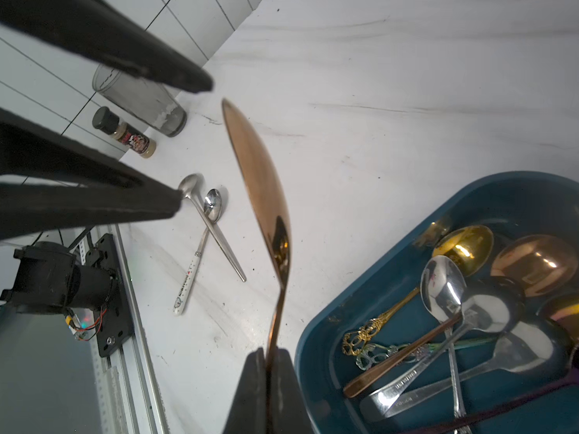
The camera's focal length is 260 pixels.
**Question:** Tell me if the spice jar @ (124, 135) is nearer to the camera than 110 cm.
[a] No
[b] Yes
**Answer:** b

